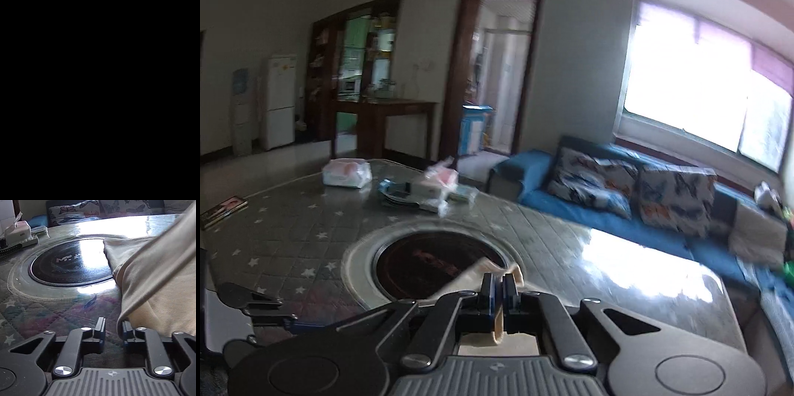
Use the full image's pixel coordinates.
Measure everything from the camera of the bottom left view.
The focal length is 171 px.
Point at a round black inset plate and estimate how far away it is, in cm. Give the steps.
Position in the image: (70, 265)
Edges: (31, 273), (105, 256)
Apparent span = √((105 − 31)² + (273 − 256)²) = 76 px
Physical span ≈ 15.8 cm
Depth = focal length × physical span / apparent span = 171 × 15.8 / 76 = 35.6 cm
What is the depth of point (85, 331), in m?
0.106
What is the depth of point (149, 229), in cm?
52.0
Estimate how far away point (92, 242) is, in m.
0.441
